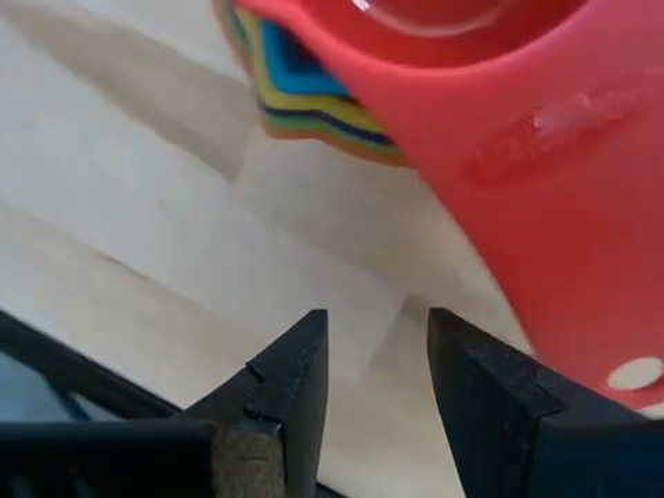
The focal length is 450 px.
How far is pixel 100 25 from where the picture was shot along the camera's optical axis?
15.1 centimetres

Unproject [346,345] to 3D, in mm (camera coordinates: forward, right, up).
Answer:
(166, 5, -35)

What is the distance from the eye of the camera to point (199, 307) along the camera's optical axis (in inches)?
6.92

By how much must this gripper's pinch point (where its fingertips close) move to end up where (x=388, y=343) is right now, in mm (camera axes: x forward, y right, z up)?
(53, 7, -15)

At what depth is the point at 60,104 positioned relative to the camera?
16.4 cm

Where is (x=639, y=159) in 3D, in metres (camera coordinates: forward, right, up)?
(0.064, 0.045, 0.013)

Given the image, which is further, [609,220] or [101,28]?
[101,28]

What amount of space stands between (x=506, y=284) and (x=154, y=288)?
0.467ft

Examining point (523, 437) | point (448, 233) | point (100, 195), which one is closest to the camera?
point (523, 437)

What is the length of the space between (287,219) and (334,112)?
7.6cm

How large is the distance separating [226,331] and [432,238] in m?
0.09

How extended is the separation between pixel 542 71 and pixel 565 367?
5.5cm

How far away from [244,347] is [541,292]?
126mm

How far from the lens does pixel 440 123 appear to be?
68mm

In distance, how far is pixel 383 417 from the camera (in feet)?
0.56

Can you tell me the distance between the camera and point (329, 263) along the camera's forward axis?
0.516ft

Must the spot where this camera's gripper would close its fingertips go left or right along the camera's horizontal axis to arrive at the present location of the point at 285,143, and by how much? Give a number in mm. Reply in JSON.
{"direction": "left", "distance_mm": 28}

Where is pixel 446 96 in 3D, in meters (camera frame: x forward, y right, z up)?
(0.066, 0.017, 0.023)

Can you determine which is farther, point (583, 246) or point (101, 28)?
point (101, 28)

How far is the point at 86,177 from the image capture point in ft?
0.56

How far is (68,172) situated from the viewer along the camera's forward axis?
0.17 m

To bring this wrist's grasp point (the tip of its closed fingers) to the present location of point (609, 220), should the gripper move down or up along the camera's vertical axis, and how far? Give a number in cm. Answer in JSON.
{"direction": "up", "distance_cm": 2.3}

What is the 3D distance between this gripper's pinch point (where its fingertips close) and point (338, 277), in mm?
51

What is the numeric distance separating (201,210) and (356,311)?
0.07 meters

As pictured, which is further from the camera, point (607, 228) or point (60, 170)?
point (60, 170)

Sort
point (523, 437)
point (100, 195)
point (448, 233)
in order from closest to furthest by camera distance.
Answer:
point (523, 437) < point (448, 233) < point (100, 195)

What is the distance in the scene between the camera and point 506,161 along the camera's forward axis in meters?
0.07
